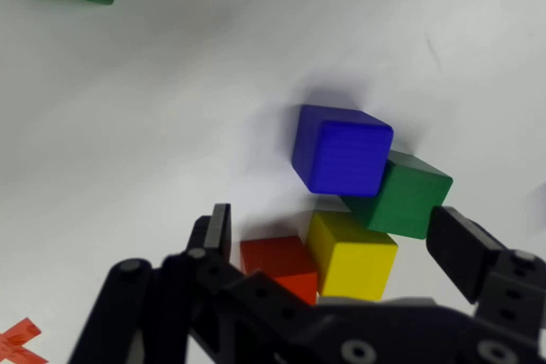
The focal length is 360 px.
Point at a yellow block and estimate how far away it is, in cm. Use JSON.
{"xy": [353, 251], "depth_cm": 25.8}
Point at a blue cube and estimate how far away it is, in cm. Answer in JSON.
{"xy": [344, 137], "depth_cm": 22.3}
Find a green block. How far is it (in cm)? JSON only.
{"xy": [393, 213], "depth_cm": 25.1}
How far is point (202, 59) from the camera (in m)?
0.242
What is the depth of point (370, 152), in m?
0.230
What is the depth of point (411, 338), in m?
0.077
